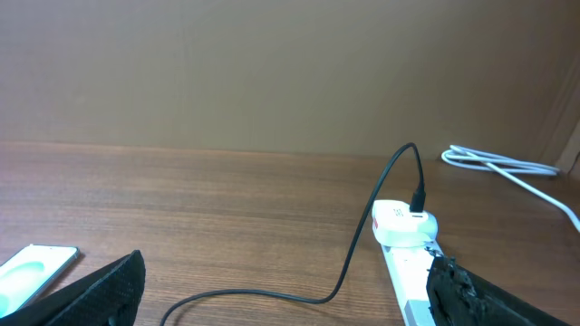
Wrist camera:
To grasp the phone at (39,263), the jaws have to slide left.
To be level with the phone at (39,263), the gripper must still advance 177 millimeters.
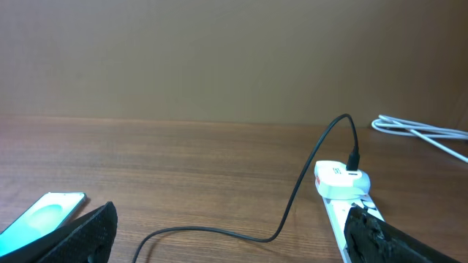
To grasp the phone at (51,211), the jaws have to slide left.
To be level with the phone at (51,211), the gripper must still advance 184 millimeters.
